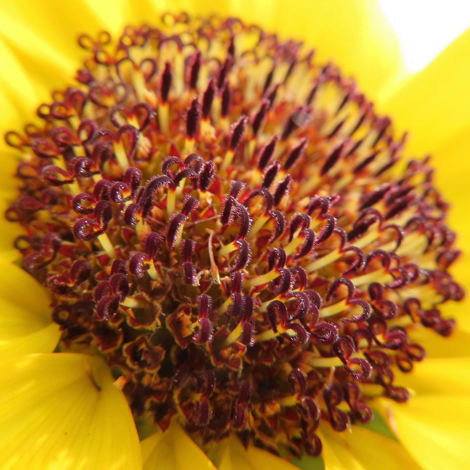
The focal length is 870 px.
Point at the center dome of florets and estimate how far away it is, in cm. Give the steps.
Position in the image: (233, 232)
Opposite edges: (72, 87), (408, 396)
Span in pixels = sqrt((408 - 72)^2 + (396 - 87)^2) = 456 px
Real span ≈ 3.3 cm
Distance = focal length * real span / span in pixels = 870 * 3.3 / 456 = 6.3 cm
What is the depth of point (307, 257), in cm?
6.2
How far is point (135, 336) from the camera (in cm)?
5.8
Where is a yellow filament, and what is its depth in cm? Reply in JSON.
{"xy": [373, 278], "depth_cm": 6.4}
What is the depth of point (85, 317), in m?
0.057
